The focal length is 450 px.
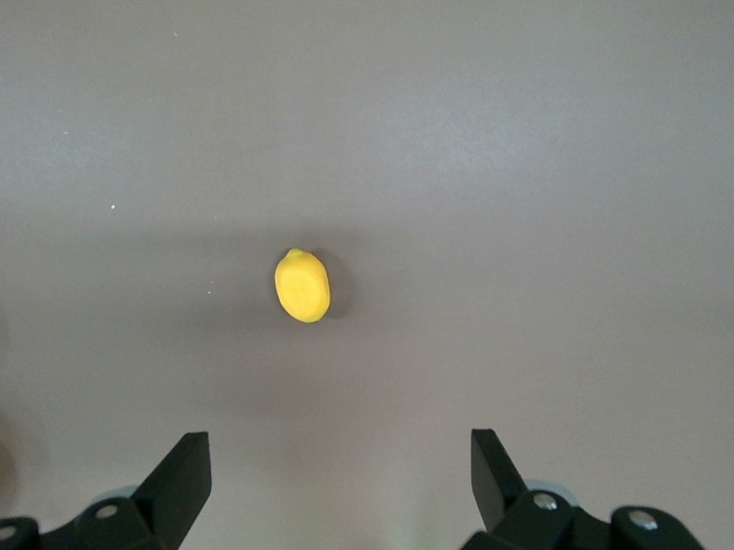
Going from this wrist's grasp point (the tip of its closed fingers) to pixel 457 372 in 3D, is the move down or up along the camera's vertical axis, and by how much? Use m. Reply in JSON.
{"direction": "down", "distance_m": 0.068}

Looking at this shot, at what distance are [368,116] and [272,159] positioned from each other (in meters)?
0.13

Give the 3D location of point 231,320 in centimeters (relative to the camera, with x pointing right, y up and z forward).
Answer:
(-18.3, -5.7, 58.4)

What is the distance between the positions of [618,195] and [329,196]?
1.142 ft

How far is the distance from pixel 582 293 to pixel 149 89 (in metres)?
0.58

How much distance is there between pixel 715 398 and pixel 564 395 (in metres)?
0.20

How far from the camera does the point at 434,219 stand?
54.4 centimetres

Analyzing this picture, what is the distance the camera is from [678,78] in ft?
1.63

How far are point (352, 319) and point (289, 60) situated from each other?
32.1cm

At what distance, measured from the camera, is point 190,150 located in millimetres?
538

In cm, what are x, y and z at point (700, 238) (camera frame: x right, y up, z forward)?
(40.3, 4.6, 53.6)

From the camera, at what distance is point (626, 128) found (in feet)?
1.68

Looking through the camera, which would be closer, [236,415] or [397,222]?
[397,222]

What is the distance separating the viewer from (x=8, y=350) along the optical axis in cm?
60.6

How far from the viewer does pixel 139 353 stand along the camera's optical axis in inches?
23.63

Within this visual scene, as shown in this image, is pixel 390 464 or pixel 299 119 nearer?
pixel 299 119

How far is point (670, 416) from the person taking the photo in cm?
58.9

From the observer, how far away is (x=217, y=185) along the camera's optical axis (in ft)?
1.79

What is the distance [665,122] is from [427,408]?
17.91 inches

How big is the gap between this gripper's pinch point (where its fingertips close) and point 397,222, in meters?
0.41

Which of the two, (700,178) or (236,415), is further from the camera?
(236,415)

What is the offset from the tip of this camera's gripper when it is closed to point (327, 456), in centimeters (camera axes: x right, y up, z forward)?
(-4.9, -19.4, 46.0)

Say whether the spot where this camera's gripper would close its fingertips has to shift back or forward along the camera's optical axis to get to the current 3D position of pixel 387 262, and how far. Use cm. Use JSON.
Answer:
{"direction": "forward", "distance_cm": 39.5}

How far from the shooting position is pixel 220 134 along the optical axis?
0.53m

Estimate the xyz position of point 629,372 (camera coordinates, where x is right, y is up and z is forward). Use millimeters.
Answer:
(340, -126, 578)
